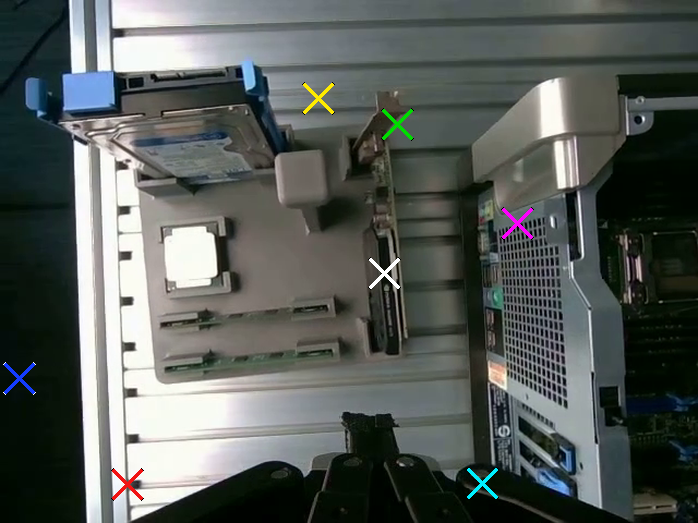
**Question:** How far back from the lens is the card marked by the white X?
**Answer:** 298 millimeters

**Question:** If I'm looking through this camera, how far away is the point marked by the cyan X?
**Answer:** 96 millimeters

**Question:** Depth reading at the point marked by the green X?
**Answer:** 384 millimeters

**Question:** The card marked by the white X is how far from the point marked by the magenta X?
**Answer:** 97 millimeters

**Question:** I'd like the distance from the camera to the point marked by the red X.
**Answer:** 367 millimeters

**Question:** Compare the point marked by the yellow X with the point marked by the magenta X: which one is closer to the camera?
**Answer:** The point marked by the magenta X

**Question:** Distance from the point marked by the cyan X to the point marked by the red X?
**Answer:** 377 millimeters

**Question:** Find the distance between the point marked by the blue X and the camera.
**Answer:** 1182 millimeters

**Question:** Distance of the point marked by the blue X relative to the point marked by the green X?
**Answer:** 1322 millimeters

